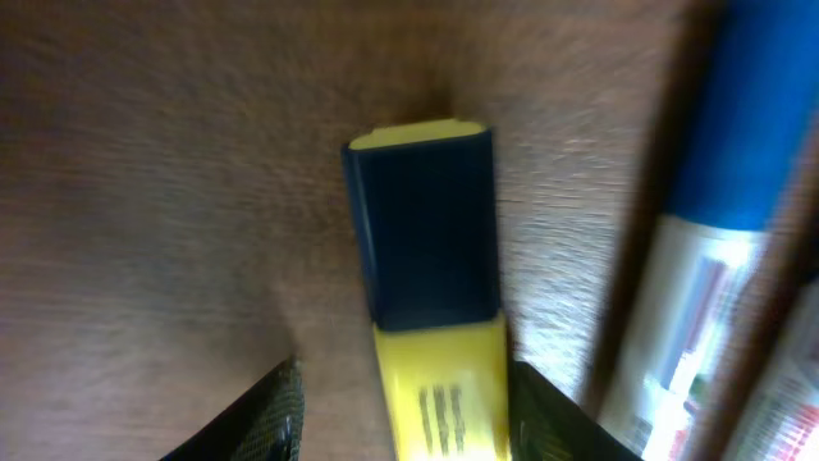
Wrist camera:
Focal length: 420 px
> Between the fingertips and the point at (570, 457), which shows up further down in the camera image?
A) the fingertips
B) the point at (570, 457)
B)
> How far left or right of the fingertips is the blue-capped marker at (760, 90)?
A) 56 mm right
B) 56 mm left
A)
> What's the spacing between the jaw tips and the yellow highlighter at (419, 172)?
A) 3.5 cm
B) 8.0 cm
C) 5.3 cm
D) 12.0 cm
C)
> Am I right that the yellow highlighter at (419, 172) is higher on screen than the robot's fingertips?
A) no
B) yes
B)
